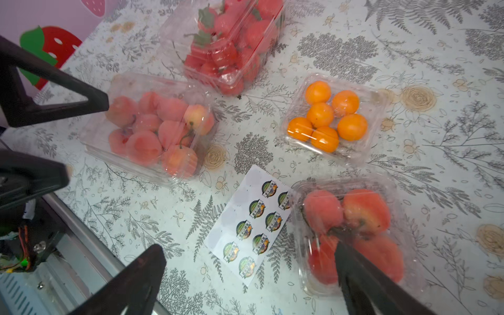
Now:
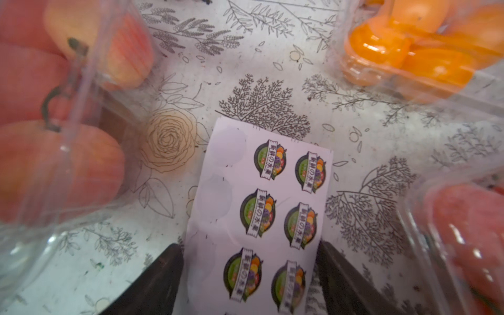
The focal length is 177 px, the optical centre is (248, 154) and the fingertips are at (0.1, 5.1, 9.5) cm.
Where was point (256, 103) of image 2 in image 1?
[251, 145]
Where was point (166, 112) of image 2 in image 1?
[214, 145]
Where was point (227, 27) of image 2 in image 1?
[245, 110]
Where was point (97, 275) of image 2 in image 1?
[180, 204]
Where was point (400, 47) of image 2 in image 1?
[305, 132]
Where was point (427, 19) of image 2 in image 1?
[320, 120]
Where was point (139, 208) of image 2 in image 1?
[199, 181]
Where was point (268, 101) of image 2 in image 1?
[257, 144]
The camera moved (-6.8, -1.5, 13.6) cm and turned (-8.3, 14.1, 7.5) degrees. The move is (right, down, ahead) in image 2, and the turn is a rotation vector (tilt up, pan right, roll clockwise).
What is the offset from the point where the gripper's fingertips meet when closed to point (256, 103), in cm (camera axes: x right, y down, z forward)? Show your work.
Same point in image 1: (251, 145)
Lens distortion: small
With the camera's turn undone = (251, 145) rotated by (8.3, -14.1, -7.5) degrees = (203, 121)
Parallax in x = 203 − 256 = -53 px
Pixels from centre = 203 − 248 = -45 px
Depth = (focal length × move right − pixels from centre × move ahead) / parallax = (177 × (-6.8) − (-45) × 13.6) / (-53) = (-1203.6 − (-612)) / (-53) = -591.6 / (-53) = 11.2 cm
Right of the camera ≈ 0.5 cm
Down from the camera ≈ -3.0 cm
Offset = (right, down, depth) − fingertips = (0.5, -3.0, 11.2) − (0.1, 5.1, 9.5) = (0.4, -8.1, 1.7) cm
Between the fingers? no
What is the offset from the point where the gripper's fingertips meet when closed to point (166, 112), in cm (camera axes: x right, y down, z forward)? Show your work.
Same point in image 1: (214, 145)
Lens distortion: small, but non-square pixels can throw off triangulation
Estimated depth ≈ 11.6 cm
Right of the camera ≈ -5.4 cm
Down from the camera ≈ -2.5 cm
Offset = (right, down, depth) − fingertips = (-5.4, -2.5, 11.6) − (0.1, 5.1, 9.5) = (-5.5, -7.6, 2.1) cm
Between the fingers? no
